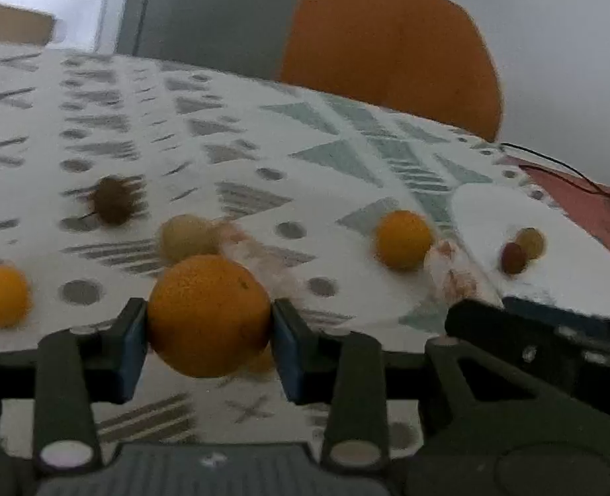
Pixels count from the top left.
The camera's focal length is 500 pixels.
Operator: How far is the point at 516,102 from where the picture was taken?
Robot: 1.17 meters
Operator: What is the distance between the camera and the point at 368,204?
Robot: 0.36 meters
Operator: How far from the camera would you say the point at 554,121 is?
Robot: 1.06 meters
Operator: Depth reading at the point at 433,149?
Robot: 0.52 meters
Operator: dist the point at 227,37 to the point at 433,149?
Robot: 1.35 meters
